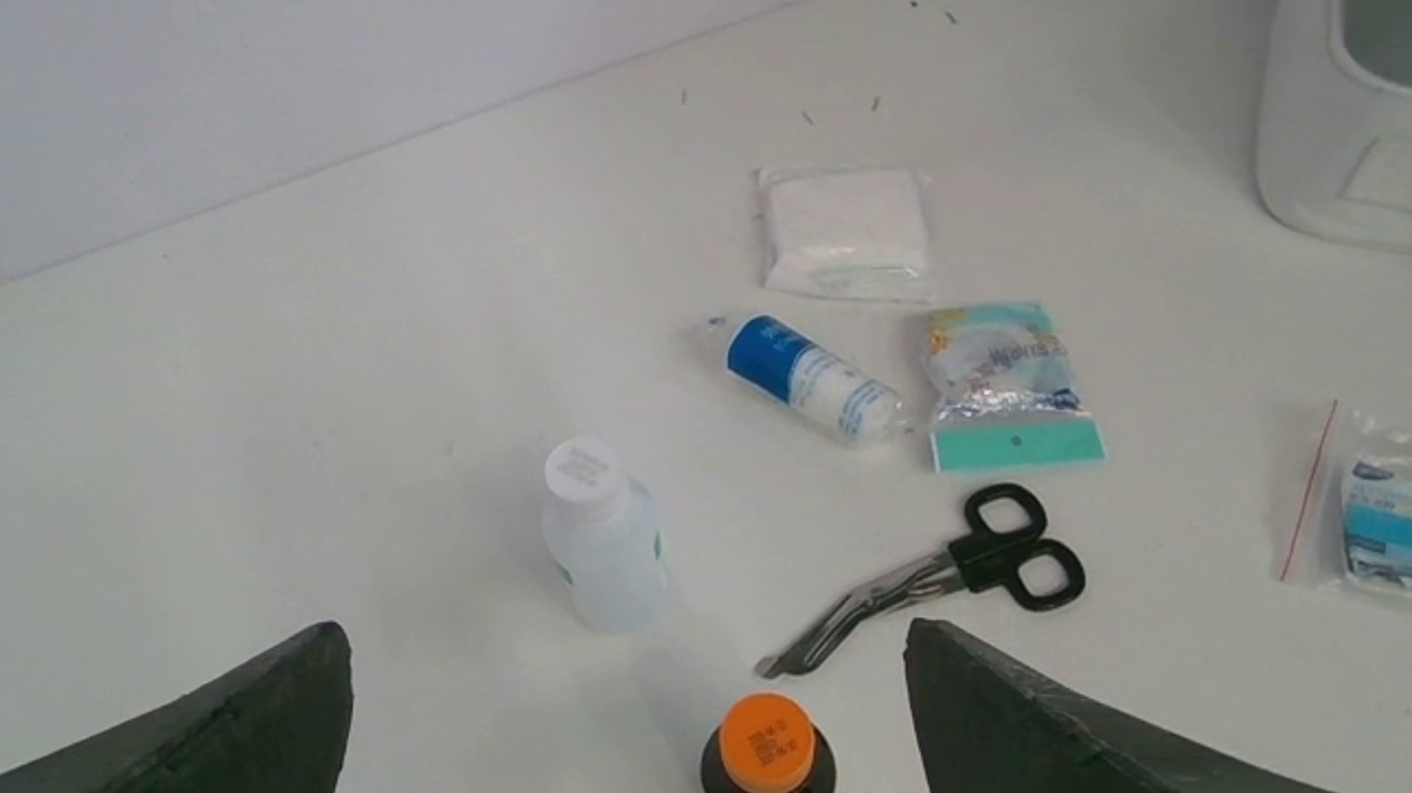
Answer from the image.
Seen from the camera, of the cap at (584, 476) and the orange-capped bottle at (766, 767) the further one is the cap.
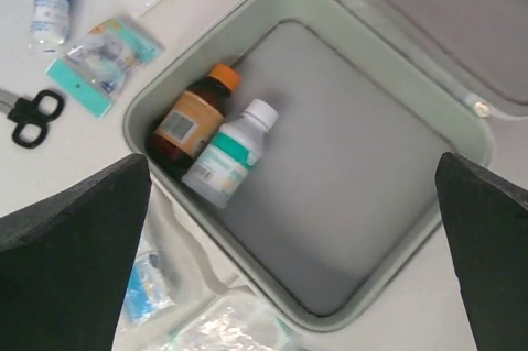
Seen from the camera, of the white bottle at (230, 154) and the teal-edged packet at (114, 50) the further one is the teal-edged packet.
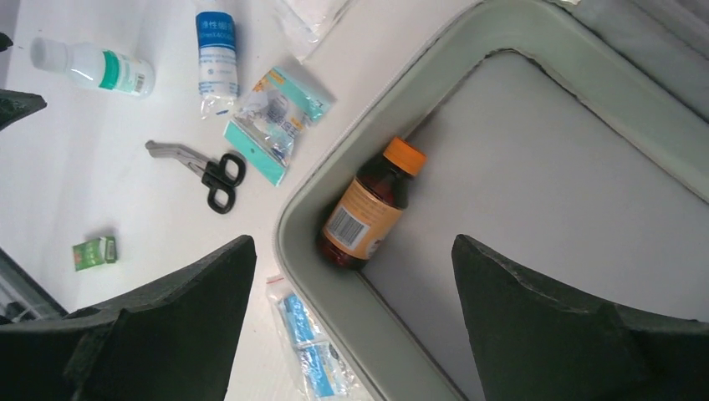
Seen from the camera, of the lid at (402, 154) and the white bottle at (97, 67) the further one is the white bottle.
